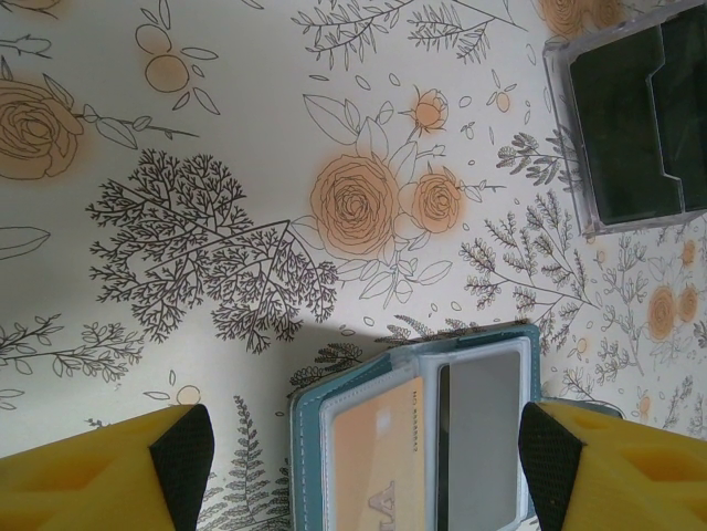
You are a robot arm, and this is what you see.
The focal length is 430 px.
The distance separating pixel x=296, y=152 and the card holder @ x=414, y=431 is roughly 0.118 m.
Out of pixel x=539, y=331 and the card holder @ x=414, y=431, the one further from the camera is pixel x=539, y=331.
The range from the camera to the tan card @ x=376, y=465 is 0.153 m.
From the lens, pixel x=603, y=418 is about 0.079 m away.
